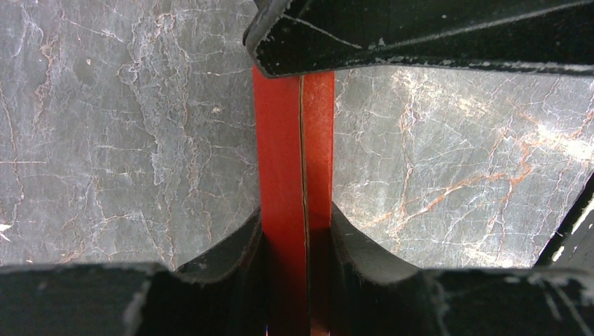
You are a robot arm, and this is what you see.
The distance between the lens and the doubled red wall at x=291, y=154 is 95mm.
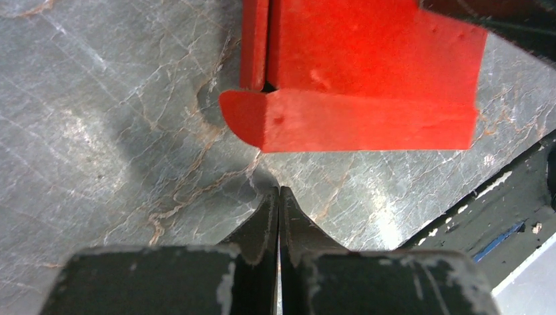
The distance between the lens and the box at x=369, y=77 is 120mm.
